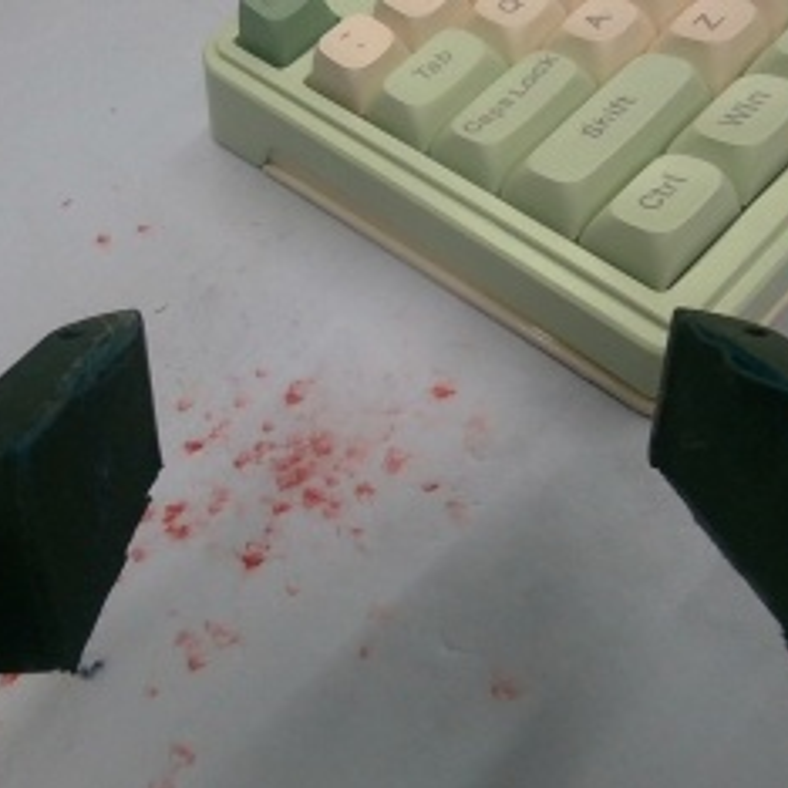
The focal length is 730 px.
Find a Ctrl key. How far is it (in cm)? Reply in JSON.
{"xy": [671, 210], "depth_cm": 12.2}
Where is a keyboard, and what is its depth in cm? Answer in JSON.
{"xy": [617, 159], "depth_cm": 13.0}
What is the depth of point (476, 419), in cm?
14.5
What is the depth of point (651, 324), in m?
0.122
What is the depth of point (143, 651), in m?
0.138
